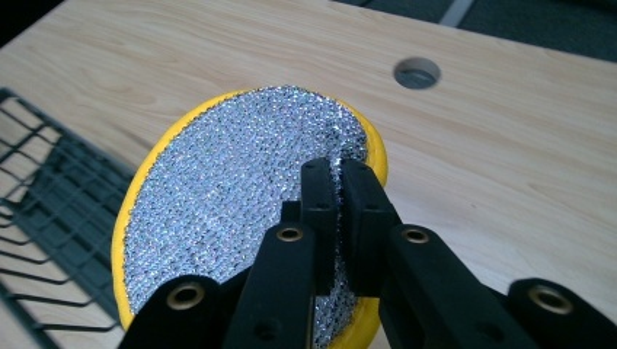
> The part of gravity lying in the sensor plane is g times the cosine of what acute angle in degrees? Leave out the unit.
60
